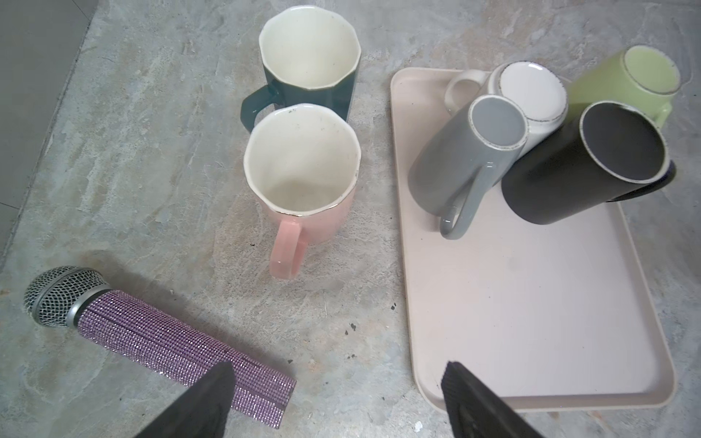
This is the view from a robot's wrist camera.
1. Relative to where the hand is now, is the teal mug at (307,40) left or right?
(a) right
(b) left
(b) left
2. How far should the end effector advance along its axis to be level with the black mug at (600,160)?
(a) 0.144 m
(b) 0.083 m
(a) 0.144 m
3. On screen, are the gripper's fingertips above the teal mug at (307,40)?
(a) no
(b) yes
(a) no
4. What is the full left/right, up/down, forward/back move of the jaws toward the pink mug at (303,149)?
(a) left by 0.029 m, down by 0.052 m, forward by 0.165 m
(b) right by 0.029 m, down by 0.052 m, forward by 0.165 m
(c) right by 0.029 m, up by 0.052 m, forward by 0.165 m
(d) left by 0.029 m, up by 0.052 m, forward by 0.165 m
(d) left by 0.029 m, up by 0.052 m, forward by 0.165 m
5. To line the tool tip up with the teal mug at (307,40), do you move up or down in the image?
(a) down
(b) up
(b) up
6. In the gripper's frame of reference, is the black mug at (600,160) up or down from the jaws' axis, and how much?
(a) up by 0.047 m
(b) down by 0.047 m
(a) up by 0.047 m
